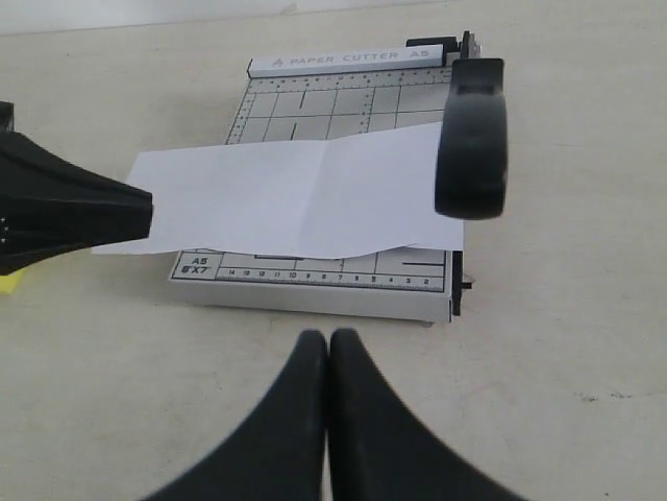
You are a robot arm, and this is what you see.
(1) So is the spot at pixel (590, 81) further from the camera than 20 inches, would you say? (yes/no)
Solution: No
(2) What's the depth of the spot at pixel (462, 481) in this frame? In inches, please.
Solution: 2.5 inches
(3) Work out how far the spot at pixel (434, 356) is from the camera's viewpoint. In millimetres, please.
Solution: 303 millimetres
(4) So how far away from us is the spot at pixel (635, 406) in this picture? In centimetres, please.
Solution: 26.6 centimetres
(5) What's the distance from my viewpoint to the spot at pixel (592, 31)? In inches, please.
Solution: 17.7 inches
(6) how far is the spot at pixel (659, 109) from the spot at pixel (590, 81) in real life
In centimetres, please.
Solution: 5.5 centimetres
